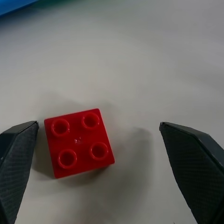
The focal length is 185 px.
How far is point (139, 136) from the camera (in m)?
0.115
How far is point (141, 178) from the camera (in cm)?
10.5
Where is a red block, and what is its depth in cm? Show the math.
Pixel: (78, 142)
Edge pixels: (48, 149), (106, 135)
Apparent span = sqrt((106 - 48)**2 + (149 - 135)**2) = 60 px
Actual span ~ 3.2 cm
Depth = focal length * actual span / apparent span = 185 * 3.2 / 60 = 9.9 cm
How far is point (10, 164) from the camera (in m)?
0.065
